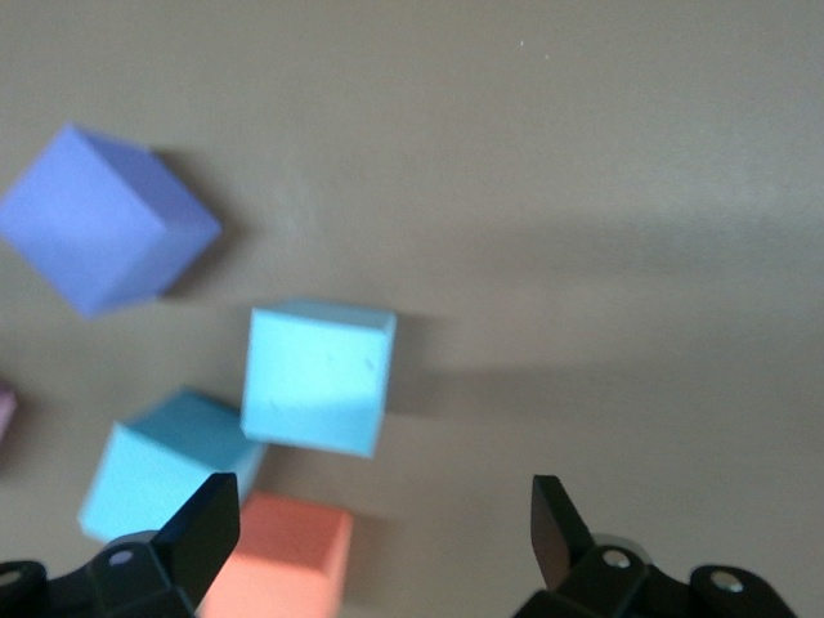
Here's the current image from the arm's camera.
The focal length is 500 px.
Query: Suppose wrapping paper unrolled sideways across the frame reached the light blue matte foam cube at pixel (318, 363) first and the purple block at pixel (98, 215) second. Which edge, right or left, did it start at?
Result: Right.
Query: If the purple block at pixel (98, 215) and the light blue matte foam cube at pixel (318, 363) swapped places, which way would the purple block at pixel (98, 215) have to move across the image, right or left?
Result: Right.
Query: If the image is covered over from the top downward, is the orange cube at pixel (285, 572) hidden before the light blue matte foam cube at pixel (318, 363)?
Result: No.
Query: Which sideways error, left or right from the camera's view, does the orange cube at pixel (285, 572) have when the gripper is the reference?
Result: Left.
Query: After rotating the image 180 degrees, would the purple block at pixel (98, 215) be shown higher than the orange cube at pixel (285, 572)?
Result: No.
